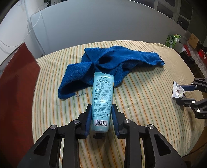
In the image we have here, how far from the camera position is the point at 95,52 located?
0.502ft

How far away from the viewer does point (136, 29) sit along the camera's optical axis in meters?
0.432

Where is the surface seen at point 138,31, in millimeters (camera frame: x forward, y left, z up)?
(447, -276, 406)

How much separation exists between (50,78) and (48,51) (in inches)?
17.51

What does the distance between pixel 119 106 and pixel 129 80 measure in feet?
0.193

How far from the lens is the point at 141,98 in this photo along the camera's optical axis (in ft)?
0.439

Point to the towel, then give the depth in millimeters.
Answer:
[103, 64], 146 millimeters

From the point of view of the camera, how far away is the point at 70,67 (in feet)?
0.379

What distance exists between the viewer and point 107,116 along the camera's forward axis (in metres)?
0.106

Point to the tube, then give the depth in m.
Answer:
[102, 102], 0.114 m

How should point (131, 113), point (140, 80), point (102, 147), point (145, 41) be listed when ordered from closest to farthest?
point (102, 147) → point (131, 113) → point (140, 80) → point (145, 41)

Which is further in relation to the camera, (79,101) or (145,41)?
(145,41)

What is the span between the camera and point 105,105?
11.3cm

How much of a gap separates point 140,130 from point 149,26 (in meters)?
0.690

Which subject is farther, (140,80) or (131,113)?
(140,80)

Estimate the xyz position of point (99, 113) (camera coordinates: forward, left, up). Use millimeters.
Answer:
(105, 3, -37)

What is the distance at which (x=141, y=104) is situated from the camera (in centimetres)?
12.9

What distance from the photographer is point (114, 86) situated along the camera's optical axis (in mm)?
140

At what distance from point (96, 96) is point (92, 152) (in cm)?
9.0
